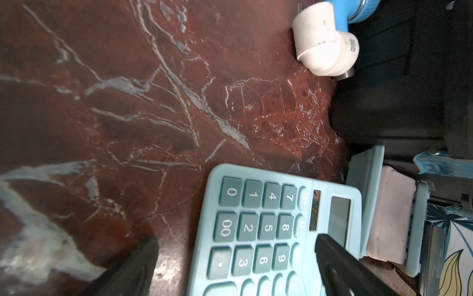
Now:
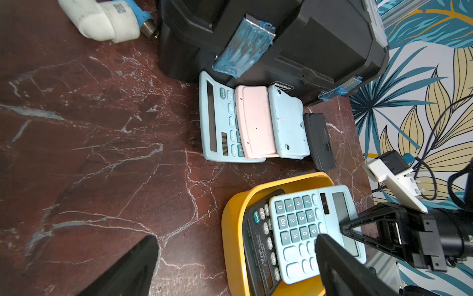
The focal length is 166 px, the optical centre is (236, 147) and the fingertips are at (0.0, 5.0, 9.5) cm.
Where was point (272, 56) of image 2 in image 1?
out of view
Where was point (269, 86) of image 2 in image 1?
[420, 182]
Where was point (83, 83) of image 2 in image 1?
[274, 110]
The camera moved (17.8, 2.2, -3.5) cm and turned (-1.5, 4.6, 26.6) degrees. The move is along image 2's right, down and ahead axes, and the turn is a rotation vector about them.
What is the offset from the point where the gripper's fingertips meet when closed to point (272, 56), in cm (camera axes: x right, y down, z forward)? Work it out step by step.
Same point in image 1: out of view, so can't triangulate
Depth by eye: about 21.3 cm
Right of the camera: about 4.7 cm
Down from the camera: about -10.9 cm
Offset = (right, down, depth) - fingertips = (4.7, -10.9, 21.3) - (0.0, 5.0, 9.5) = (4.7, -15.9, 11.8) cm
Between the fingers? no
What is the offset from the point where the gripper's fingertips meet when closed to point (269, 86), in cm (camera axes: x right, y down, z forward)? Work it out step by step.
Same point in image 1: (420, 182)
Lens distortion: small
With the camera's turn undone = (420, 182) rotated by (1.5, -4.6, -26.6) degrees = (389, 99)
Parallax in x = 389 - 269 = 120 px
Pixels from centre = 389 - 236 = 153 px
Depth = (focal length * move right - pixels from centre * move ahead) / parallax = (166 * 17.8 - 153 * (-3.5)) / 120 = (2954.8 - (-535.5)) / 120 = 3490.3 / 120 = 29.1 cm
Right of the camera: about 5.9 cm
Down from the camera: about -10.0 cm
Offset = (right, down, depth) - fingertips = (5.9, -10.0, 29.1) - (0.0, 5.0, 9.5) = (5.9, -15.0, 19.6) cm
Between the fingers? no
